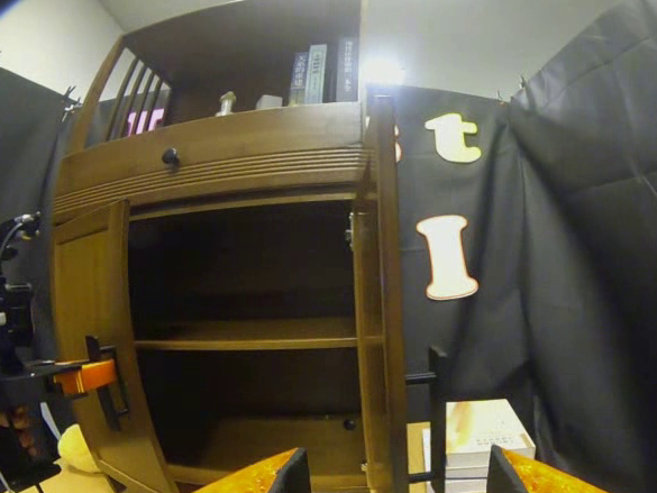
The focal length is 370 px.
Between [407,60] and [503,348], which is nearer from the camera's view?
[503,348]

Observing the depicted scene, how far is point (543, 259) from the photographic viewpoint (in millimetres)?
990

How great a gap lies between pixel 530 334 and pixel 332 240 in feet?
2.414

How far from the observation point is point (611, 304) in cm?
66.4

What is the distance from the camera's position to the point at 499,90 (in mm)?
1430

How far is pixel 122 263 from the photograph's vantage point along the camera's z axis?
0.416m

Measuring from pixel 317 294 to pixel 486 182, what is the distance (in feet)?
2.717

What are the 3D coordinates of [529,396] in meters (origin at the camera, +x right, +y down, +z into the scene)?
(0.664, 0.562, 0.968)

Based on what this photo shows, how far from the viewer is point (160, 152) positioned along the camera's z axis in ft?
1.736

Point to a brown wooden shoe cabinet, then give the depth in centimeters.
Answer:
(218,160), 51.3 centimeters

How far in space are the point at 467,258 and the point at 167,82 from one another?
1194 millimetres

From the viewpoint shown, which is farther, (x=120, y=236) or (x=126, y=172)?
(x=126, y=172)

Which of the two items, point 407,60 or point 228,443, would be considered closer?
point 228,443

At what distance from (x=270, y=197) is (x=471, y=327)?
931mm

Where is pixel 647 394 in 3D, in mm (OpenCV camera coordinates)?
(683, 342, 488)

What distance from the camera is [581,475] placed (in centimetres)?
60.6

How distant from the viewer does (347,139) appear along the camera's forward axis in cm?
50.0

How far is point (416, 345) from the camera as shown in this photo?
1134mm
